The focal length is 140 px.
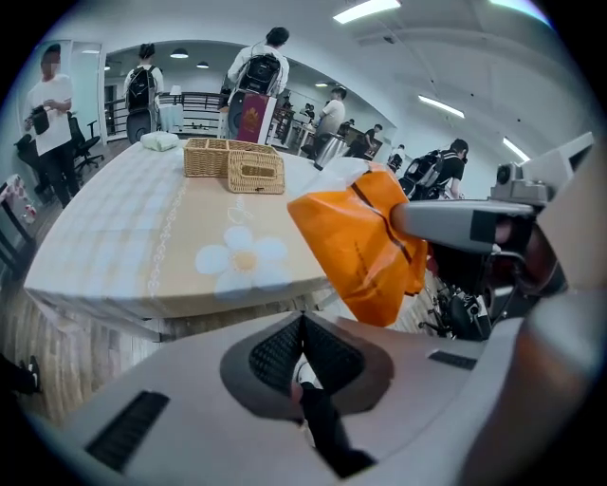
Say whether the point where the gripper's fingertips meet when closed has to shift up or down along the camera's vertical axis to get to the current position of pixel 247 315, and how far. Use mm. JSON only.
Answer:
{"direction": "down", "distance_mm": 416}

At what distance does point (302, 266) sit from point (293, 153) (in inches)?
147.04

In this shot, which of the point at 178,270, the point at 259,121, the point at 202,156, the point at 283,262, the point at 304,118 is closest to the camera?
the point at 178,270

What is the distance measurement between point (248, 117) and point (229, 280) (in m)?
0.68

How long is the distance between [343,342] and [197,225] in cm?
32.1

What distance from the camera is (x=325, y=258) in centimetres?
10.0

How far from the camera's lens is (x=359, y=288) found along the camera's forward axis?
0.11 metres

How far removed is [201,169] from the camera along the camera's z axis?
35.0 centimetres

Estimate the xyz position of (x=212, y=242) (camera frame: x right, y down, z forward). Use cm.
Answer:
(-17.3, 0.0, 24.9)

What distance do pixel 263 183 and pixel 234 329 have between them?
16.40 inches

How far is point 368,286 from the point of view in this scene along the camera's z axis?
0.351 feet

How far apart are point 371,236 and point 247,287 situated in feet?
0.67

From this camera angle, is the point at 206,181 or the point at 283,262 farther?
the point at 206,181

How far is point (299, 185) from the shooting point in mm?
545

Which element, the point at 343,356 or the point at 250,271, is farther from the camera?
the point at 250,271

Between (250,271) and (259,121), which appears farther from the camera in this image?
(259,121)

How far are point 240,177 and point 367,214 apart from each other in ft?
1.28

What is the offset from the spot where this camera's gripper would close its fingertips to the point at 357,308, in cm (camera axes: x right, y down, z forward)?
(4.1, 0.8, 1.0)

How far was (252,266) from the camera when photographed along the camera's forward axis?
0.826 ft

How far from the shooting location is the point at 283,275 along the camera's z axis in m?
0.26

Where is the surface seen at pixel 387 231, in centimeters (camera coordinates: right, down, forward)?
(6.7, -0.9, 10.3)

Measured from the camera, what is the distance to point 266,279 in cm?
24.4

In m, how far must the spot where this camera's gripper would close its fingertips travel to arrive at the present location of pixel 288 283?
0.16

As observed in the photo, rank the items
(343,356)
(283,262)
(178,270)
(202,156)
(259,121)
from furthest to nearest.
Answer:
(259,121)
(202,156)
(283,262)
(178,270)
(343,356)

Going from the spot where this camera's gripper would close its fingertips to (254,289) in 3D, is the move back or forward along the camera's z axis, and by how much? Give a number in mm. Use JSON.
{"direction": "forward", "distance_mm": 120}

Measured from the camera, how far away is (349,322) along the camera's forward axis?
0.09 metres

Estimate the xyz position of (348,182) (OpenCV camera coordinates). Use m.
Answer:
(0.032, -0.042, 0.095)
